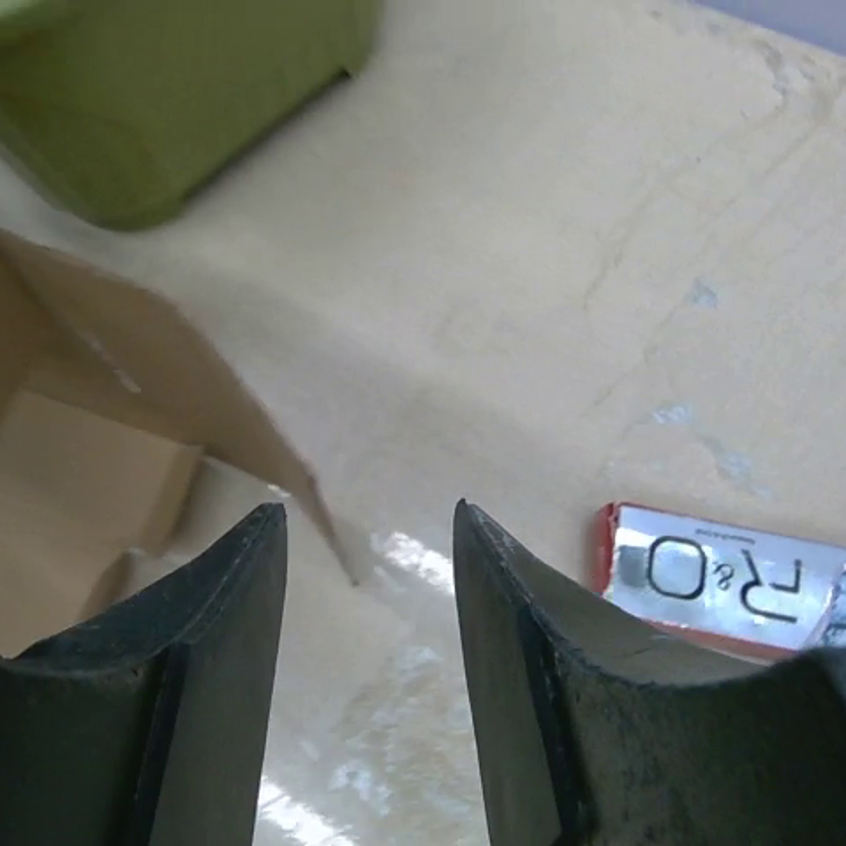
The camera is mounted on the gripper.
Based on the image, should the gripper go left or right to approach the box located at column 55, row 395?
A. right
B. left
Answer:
B. left
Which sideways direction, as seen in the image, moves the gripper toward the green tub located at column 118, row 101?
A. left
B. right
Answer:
A. left
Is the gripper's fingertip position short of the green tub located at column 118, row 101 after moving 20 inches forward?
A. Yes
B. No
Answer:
B. No
